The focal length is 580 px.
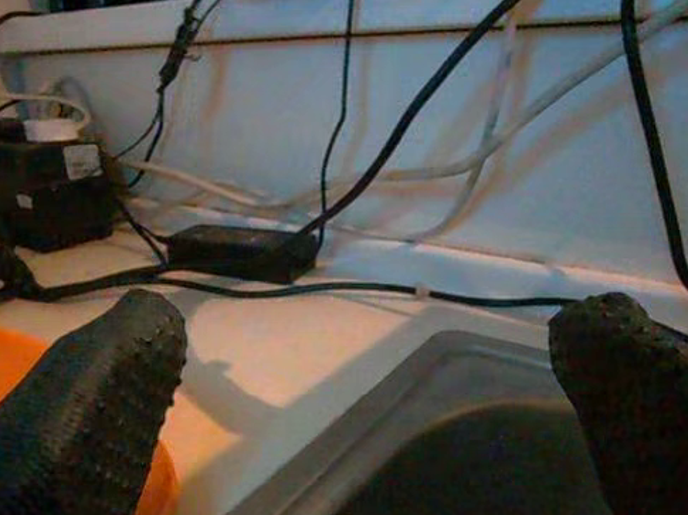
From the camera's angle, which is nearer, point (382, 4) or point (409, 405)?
point (409, 405)

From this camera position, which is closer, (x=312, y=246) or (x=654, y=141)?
(x=654, y=141)

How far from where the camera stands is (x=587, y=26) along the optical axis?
13.44 inches

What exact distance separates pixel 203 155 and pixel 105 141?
16.1 centimetres

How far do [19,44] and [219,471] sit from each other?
64.9cm

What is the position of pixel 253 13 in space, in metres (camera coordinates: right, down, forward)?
(-0.074, -0.199, 0.468)

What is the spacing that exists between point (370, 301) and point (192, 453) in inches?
8.02

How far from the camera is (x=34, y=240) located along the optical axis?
1.842ft

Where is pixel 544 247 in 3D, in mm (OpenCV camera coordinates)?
(142, -7, 409)

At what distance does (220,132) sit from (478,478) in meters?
0.38

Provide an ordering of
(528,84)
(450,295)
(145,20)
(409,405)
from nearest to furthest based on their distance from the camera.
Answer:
(409,405) < (528,84) < (450,295) < (145,20)

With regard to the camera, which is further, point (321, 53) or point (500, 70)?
point (321, 53)

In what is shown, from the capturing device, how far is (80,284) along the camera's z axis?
1.488 feet

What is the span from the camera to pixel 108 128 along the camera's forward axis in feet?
2.09

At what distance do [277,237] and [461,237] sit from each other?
161 millimetres

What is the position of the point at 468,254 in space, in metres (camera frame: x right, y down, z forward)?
(0.095, -0.002, 0.438)

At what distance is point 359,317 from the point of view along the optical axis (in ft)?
1.39

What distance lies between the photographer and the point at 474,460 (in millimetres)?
315

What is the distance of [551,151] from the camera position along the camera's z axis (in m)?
0.38

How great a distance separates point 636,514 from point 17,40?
807 millimetres

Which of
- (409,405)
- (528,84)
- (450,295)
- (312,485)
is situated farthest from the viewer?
(450,295)

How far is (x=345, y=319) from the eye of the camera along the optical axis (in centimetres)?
41.8

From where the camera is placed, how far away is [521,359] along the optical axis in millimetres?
361
